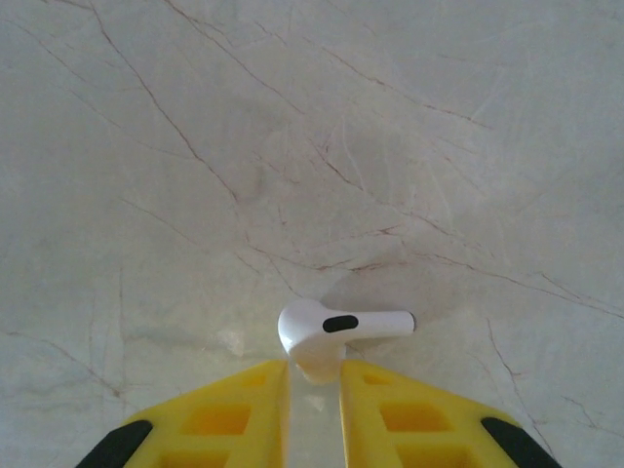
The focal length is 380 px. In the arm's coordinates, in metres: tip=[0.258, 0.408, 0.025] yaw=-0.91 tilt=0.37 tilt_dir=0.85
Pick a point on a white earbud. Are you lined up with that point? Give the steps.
White earbud: at (315, 331)
Where the gripper would land: (313, 377)
Offset right in the image ≈ 0.001 m
Offset up in the image ≈ 0.012 m
Image right, in the arm's axes = (cos(yaw), sin(yaw)) = (cos(-0.91), sin(-0.91)) = (0.614, -0.790)
Image up, in the arm's axes = (-sin(yaw), cos(yaw)) = (0.790, 0.614)
Move = offset right × image right + offset up × image up = 0.001 × (0.614, -0.790) + 0.012 × (0.790, 0.614) = (0.010, 0.007) m
Target = tip + move = (0.258, 0.408) + (0.010, 0.007) = (0.268, 0.415) m
Length of the move = √(0.010² + 0.007²) = 0.012 m
Lined up (within 0.02 m)? 0.012 < 0.02, so yes
